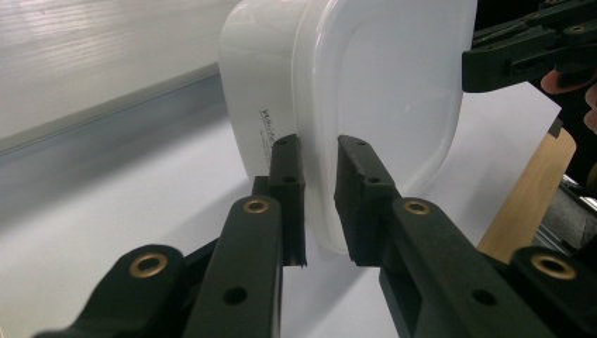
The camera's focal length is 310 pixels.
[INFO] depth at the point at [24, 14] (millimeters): 212
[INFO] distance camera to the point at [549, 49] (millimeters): 152
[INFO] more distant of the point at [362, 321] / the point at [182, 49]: point at [182, 49]
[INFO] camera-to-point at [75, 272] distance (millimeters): 155
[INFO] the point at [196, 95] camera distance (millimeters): 238
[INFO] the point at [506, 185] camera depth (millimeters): 292
